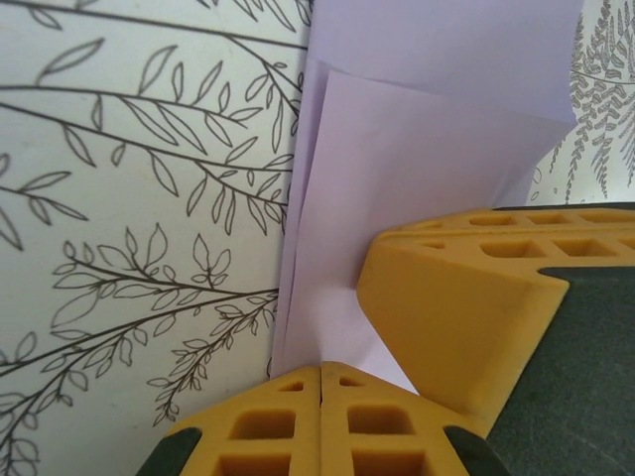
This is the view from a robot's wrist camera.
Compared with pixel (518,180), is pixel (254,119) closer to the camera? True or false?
True.
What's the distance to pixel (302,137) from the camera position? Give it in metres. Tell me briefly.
Relative to the camera, pixel (302,137) sits at a depth of 0.071 m.
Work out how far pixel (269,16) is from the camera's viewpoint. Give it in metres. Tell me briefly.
The distance from the camera to pixel (269,16) is 0.061 m.
